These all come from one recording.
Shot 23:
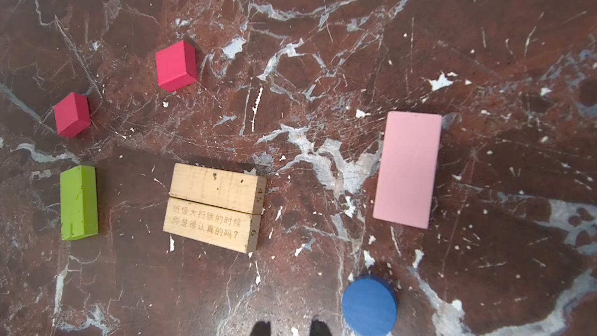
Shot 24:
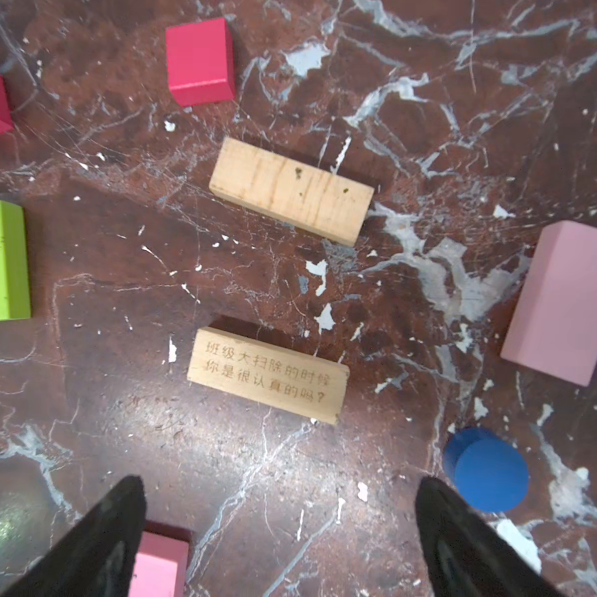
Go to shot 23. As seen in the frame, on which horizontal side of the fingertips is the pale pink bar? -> right
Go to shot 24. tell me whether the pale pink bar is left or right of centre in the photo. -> right
